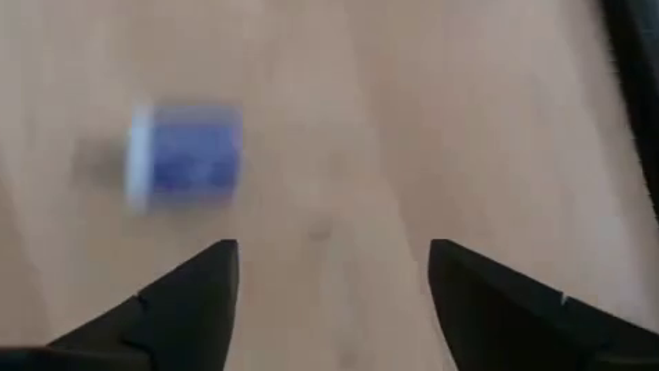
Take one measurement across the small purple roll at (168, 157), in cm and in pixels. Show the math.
Physical size ~ 3.4 cm
Endpoints: (126, 157), (239, 157)
Size in pixels = 239 - 126 = 113 px
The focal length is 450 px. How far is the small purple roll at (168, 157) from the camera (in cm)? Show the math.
Distance = focal length * physical size / size in pixels = 450 * 3.4 / 113 = 13.5 cm
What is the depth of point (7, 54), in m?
0.15
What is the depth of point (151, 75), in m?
0.16
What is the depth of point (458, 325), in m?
0.09
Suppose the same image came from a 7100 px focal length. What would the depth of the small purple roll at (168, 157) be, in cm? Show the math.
Distance = focal length * physical size / size in pixels = 7100 * 3.4 / 113 = 213.6 cm
